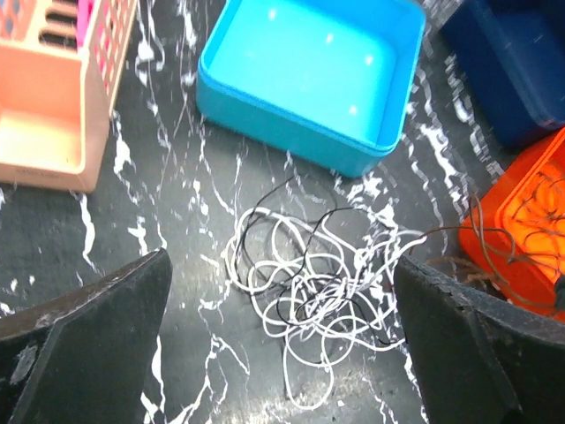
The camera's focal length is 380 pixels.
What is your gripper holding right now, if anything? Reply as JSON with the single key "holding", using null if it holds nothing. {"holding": null}
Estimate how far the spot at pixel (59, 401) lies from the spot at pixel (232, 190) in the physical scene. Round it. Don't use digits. twenty-seven centimetres
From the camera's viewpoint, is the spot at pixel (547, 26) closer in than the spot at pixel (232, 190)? no
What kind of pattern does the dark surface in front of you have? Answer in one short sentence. It has a marble-like pattern of white veins on a dark background.
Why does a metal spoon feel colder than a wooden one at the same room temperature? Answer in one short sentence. Metal conducts heat away from your skin faster than wood does.
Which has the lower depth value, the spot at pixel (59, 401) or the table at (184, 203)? the spot at pixel (59, 401)
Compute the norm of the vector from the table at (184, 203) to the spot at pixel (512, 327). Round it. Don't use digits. twenty-eight centimetres
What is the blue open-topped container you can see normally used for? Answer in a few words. Storing or organizing small items
